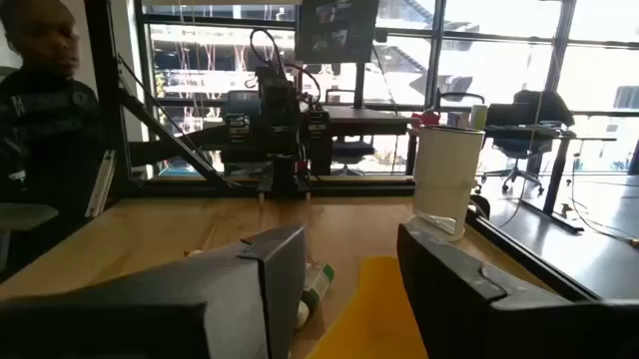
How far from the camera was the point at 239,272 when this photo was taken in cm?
6.1

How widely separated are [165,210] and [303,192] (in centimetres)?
29.1

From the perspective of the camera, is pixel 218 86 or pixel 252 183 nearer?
pixel 252 183

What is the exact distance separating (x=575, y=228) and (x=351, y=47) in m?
2.683

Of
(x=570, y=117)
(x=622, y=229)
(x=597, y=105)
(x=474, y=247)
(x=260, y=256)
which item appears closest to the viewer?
(x=260, y=256)

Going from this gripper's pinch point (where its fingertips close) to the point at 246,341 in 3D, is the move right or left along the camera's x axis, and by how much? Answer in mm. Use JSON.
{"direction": "left", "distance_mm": 23}

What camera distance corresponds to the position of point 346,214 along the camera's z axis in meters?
0.673

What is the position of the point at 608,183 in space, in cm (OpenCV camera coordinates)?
(335.4, 3.6, 379.9)

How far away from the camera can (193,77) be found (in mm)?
3419

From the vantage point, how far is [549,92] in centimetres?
311.5

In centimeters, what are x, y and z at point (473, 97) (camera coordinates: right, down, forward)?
(143.6, -81.3, 312.5)

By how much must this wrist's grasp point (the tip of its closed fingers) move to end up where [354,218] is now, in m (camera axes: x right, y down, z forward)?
(0.049, 0.058, 0.549)

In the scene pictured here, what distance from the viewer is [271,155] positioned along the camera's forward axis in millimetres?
747

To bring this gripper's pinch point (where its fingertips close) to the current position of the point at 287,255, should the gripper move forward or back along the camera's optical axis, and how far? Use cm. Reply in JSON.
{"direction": "back", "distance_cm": 2.5}

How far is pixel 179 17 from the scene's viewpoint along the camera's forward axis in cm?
327.7

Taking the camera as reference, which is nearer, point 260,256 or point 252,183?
point 260,256

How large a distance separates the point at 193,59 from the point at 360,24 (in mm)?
2785

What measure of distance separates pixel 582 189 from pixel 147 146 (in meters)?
4.352

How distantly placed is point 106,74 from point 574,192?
13.874ft

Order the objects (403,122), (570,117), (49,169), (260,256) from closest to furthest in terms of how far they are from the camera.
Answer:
(260,256) → (49,169) → (403,122) → (570,117)

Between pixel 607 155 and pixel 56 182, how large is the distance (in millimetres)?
4915

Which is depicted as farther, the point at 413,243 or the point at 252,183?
the point at 252,183

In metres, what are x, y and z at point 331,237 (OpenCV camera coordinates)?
(0.011, 0.100, 0.570)

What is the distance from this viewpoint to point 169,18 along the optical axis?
128.96 inches

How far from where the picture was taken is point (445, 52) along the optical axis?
11.432ft

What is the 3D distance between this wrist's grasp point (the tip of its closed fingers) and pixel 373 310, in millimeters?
253

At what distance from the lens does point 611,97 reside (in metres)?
3.693
